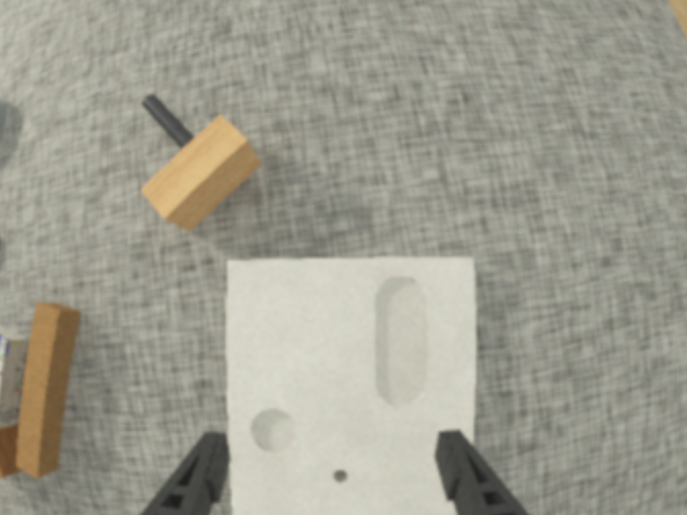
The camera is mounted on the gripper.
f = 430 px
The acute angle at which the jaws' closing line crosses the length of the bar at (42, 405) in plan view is 76°.
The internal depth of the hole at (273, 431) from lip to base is 0.6 cm.
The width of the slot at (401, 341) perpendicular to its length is 2.9 cm.
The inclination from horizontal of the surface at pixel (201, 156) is 0°.
